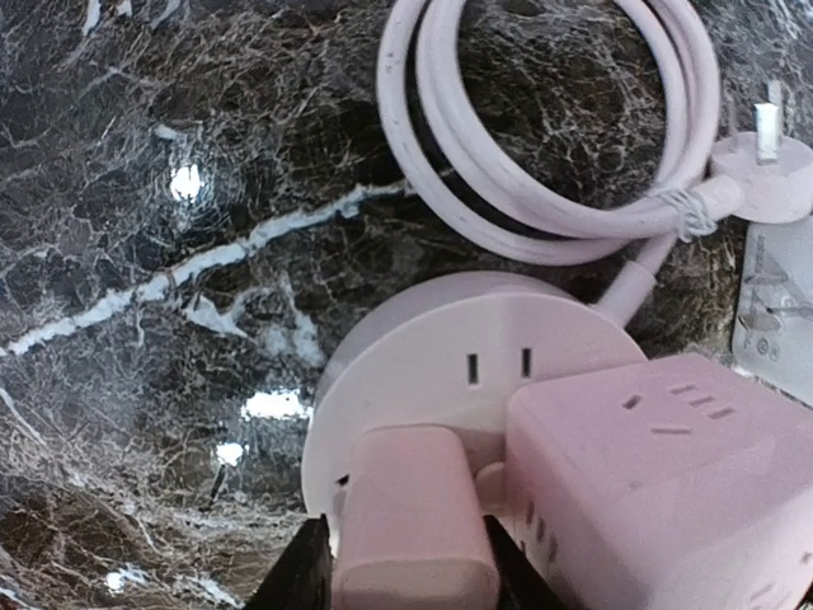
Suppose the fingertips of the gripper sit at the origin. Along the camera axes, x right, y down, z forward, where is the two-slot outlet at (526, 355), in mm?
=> [26, -43, 1]
